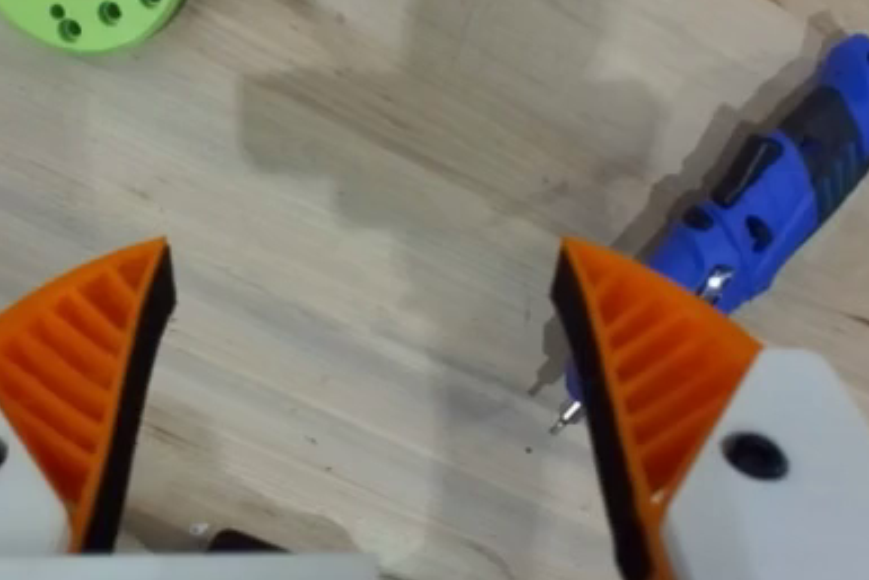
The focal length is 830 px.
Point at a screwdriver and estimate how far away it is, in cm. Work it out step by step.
Position in the image: (764, 188)
Endpoints: (746, 138), (832, 214)
Size in the image = sqrt((832 - 746)^2 + (214 - 138)^2) = 115 px
True size: about 5.0 cm
Distance = focal length * true size / size in the image = 830 * 5.0 / 115 = 36.1 cm
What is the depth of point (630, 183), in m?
0.397
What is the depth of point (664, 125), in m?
0.385
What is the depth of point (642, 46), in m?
0.371
